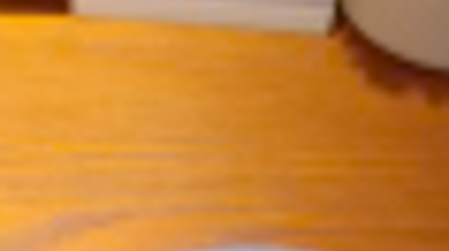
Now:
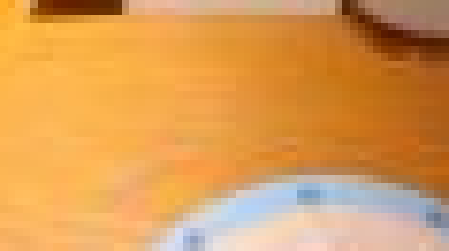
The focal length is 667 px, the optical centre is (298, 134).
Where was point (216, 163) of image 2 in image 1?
[147, 217]
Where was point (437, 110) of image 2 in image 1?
[437, 169]
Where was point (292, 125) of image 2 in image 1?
[250, 175]
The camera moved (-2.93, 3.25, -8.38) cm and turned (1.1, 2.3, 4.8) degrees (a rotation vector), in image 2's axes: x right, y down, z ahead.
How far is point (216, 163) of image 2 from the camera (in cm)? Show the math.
In image 1: (147, 217)
Lens distortion: small
Without the rotation = (147, 217) rotated by (-1.1, -2.3, -4.8) degrees = (126, 245)
Parallax in x = 126 - 216 = -90 px
Pixels from centre = 126 - 298 = -172 px
Depth = (focal length * move right - pixels from centre * move ahead) / parallax = (667 * (-2.93) - (-172) * (-8.38)) / (-90) = (-1954.31 - 1441.36) / (-90) = -3395.67 / (-90) = 37.7 cm
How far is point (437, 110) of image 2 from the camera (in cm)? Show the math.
In image 1: (437, 169)
Lens distortion: small
Without the rotation = (437, 169) rotated by (-1.1, -2.3, -4.8) degrees = (412, 171)
Parallax in y = 171 - 110 = 61 px
Pixels from centre = 171 - 134 = 37 px
Depth = (focal length * move down - pixels from centre * move ahead) / parallax = (667 * 3.25 - 37 * (-8.38)) / 61 = (2167.75 - (-310.06)) / 61 = 2477.81 / 61 = 40.6 cm
